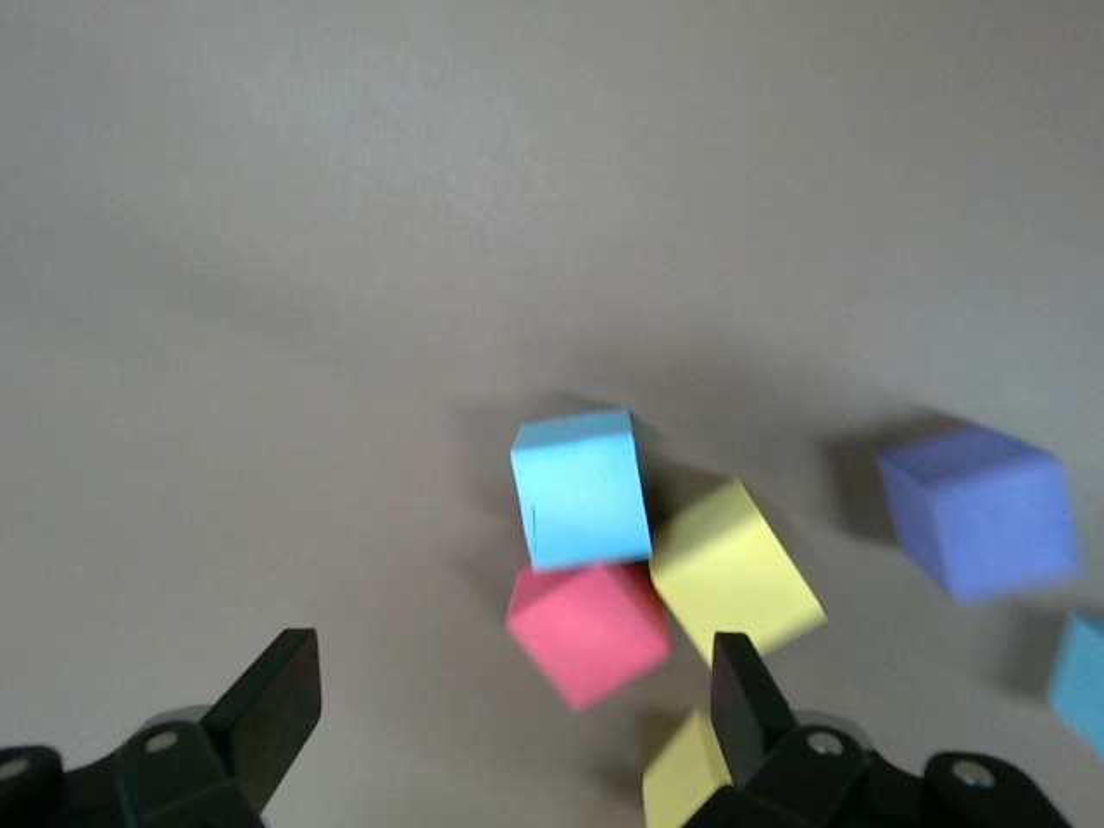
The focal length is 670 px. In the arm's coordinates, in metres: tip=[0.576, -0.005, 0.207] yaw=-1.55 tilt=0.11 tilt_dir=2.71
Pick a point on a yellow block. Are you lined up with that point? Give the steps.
Yellow block: at (727, 577)
Going straight down, the gripper lands at: (551, 490)
Error right in the image ≈ 0.084 m
Error up in the image ≈ -0.044 m
Image right, in the arm's axes = (cos(yaw), sin(yaw)) = (cos(-1.55), sin(-1.55)) = (0.021, -1.000)
Image up, in the arm's axes = (-sin(yaw), cos(yaw)) = (1.000, 0.021)
Move = error right × image right + error up × image up = 0.084 × (0.021, -1.000) + (-0.044) × (1.000, 0.021) = (-0.042, -0.085) m
Target = tip + move = (0.576, -0.005) + (-0.042, -0.085) = (0.534, -0.090) m
Distance to move = √((-0.042)² + (-0.085)²) = 0.095 m
Lined up (within 0.02 m)? 0.095 ≥ 0.02, so no
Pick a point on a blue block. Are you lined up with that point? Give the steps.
Blue block: at (577, 473)
Going straight down, the gripper lands at: (551, 490)
Error right in the image ≈ 0.012 m
Error up in the image ≈ 0.009 m
Image right, in the arm's axes = (cos(yaw), sin(yaw)) = (cos(-1.55), sin(-1.55)) = (0.021, -1.000)
Image up, in the arm's axes = (-sin(yaw), cos(yaw)) = (1.000, 0.021)
Move = error right × image right + error up × image up = 0.012 × (0.021, -1.000) + 0.009 × (1.000, 0.021) = (0.009, -0.012) m
Target = tip + move = (0.576, -0.005) + (0.009, -0.012) = (0.585, -0.017) m
Distance to move = √(0.009² + (-0.012)²) = 0.015 m
Lined up (within 0.02 m)? 0.015 < 0.02, so yes
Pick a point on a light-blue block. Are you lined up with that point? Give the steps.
Light-blue block: at (1075, 690)
Going straight down, the gripper lands at: (551, 490)
Error right in the image ≈ 0.293 m
Error up in the image ≈ -0.135 m
Image right, in the arm's axes = (cos(yaw), sin(yaw)) = (cos(-1.55), sin(-1.55)) = (0.021, -1.000)
Image up, in the arm's axes = (-sin(yaw), cos(yaw)) = (1.000, 0.021)
Move = error right × image right + error up × image up = 0.293 × (0.021, -1.000) + (-0.135) × (1.000, 0.021) = (-0.129, -0.296) m
Target = tip + move = (0.576, -0.005) + (-0.129, -0.296) = (0.447, -0.301) m
Distance to move = √((-0.129)² + (-0.296)²) = 0.323 m
Lined up (within 0.02 m)? 0.323 ≥ 0.02, so no
